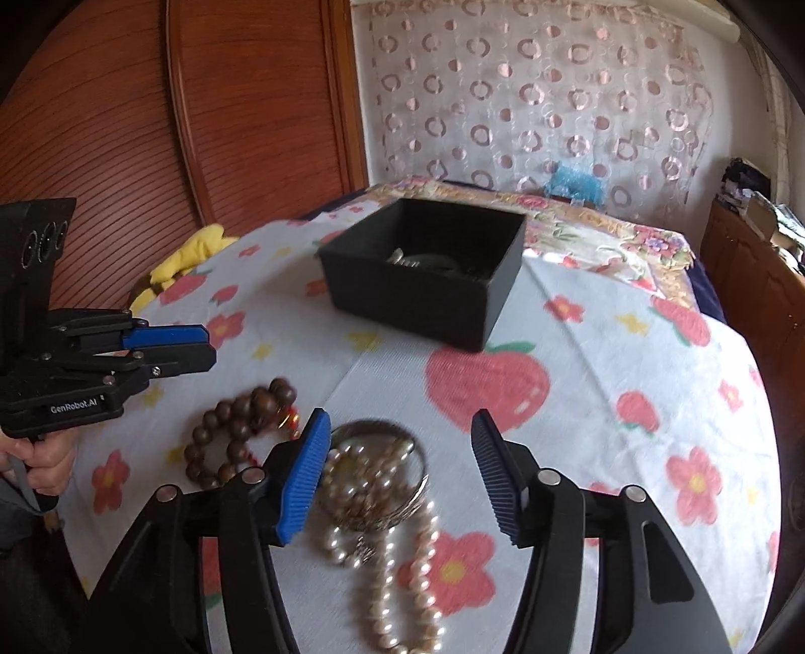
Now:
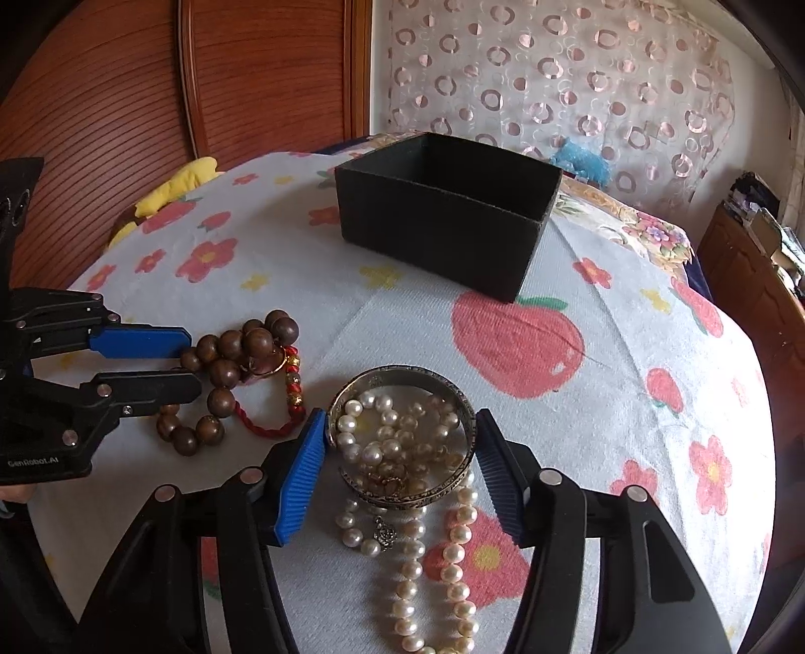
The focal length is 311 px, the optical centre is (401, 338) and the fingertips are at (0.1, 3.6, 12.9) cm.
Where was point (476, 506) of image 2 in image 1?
[438, 528]
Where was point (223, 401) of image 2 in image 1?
[239, 451]
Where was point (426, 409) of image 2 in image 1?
[391, 453]
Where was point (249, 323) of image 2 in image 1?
[257, 390]
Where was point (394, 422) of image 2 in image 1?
[365, 464]
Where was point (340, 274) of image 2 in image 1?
[332, 341]
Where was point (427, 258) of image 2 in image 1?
[403, 321]
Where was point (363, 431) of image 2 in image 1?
[340, 473]
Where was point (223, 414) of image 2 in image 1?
[240, 461]
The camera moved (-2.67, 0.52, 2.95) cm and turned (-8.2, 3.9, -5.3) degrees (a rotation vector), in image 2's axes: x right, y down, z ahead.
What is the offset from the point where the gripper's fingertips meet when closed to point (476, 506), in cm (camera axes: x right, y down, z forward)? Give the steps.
Same point in image 1: (438, 528)
Lens distortion: too large to triangulate
Estimated depth ≈ 10.6 cm
Right of the camera ≈ 3.0 cm
Down from the camera ≈ 6.5 cm
From the fingertips = (right, down, depth) - fingertips = (3.0, 6.5, 10.6) - (0.1, 3.6, 12.9) = (2.9, 2.9, -2.3) cm
Would closing now pinch that exact spot? no
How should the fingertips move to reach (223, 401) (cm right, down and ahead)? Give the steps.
Same point in image 1: (239, 451)
Lens distortion: too large to triangulate
Estimated depth ≈ 11.8 cm
Right of the camera ≈ -7.8 cm
Down from the camera ≈ 2.7 cm
From the fingertips = (right, down, depth) - fingertips = (-7.8, 2.7, 11.8) - (0.1, 3.6, 12.9) = (-7.9, -0.9, -1.1) cm
Would closing now pinch that exact spot? no
